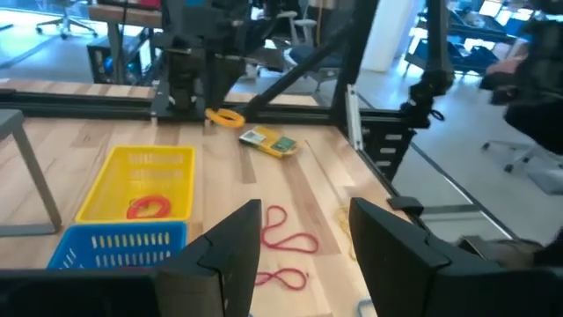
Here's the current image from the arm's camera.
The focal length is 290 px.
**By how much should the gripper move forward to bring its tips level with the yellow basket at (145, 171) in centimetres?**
29.9 cm

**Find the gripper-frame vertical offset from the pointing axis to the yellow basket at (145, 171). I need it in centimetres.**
Down by 10.4 cm

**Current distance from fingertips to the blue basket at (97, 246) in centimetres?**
28.2 cm

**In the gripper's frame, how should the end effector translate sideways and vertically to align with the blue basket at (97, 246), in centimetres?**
Left by 20.4 cm, down by 12.7 cm

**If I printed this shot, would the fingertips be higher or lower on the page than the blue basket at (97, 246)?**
Higher

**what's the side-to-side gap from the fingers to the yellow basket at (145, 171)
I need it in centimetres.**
Left by 21.8 cm

